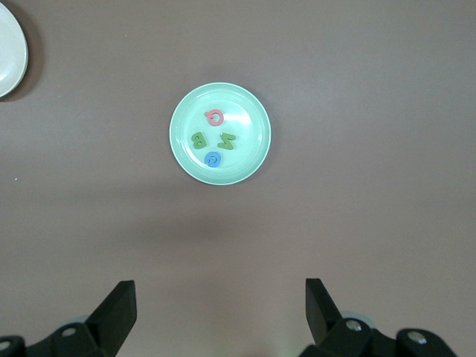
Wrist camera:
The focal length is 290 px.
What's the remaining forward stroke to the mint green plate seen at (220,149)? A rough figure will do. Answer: Approximately 43 centimeters
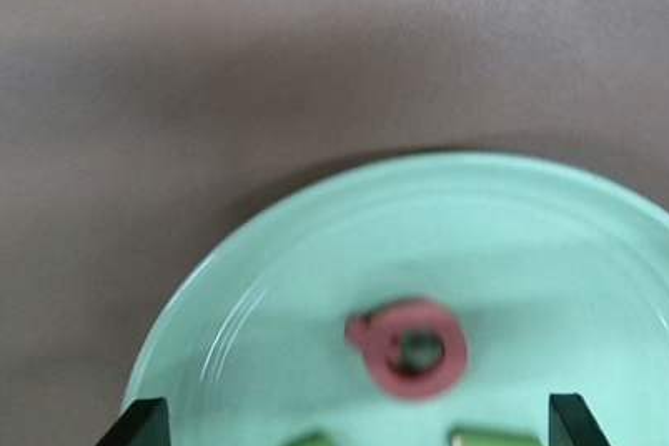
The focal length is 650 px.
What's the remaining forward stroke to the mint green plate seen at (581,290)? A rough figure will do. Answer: Approximately 4 centimeters
